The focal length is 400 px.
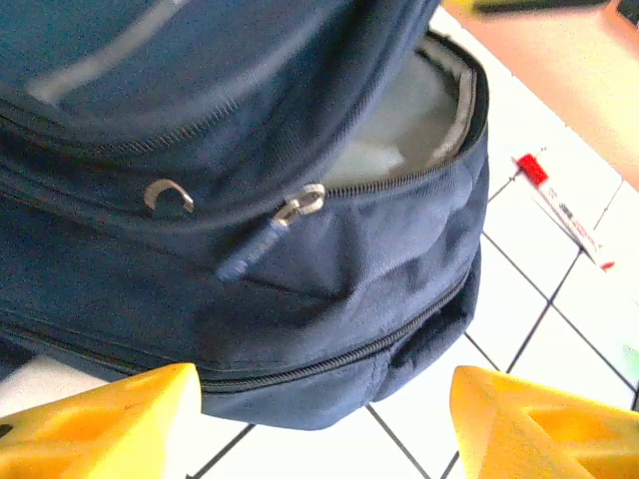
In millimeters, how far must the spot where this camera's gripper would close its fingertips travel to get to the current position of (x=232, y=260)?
61

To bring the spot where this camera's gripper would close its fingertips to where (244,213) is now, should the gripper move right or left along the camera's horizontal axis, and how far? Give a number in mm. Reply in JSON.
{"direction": "left", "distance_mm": 25}

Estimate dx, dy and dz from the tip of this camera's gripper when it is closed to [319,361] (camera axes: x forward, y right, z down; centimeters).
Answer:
(6.1, -0.1, 1.3)

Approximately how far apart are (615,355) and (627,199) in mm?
250

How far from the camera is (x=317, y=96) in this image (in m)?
0.124

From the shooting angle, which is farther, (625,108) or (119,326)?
(625,108)

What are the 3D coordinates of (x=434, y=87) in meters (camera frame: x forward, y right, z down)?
(0.227, 0.068, -0.089)

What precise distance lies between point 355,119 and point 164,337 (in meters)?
0.106

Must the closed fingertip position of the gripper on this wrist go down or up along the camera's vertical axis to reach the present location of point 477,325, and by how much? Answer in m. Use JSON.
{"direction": "down", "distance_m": 0.031}

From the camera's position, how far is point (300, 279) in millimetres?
143

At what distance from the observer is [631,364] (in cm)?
34.5

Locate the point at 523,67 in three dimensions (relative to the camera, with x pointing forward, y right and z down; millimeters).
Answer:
(580, 306, -259)

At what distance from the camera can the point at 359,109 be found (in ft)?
0.396

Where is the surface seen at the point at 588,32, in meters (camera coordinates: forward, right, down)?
(0.516, 0.357, -0.276)

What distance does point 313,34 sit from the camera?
0.116 metres

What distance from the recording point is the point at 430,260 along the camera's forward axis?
6.60 inches

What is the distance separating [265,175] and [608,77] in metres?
0.602

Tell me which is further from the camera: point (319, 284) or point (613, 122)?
point (613, 122)

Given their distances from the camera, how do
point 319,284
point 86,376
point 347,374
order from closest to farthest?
point 319,284 → point 347,374 → point 86,376

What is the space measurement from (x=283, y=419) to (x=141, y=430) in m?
0.120

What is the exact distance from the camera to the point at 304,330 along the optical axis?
143 mm

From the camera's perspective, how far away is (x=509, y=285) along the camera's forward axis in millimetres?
337

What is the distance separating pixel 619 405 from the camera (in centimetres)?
31.6

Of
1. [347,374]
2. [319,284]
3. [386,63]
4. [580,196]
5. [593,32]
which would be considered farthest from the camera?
[593,32]

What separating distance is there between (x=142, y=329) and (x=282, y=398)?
0.062 meters

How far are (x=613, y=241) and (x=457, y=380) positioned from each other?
1.484 ft
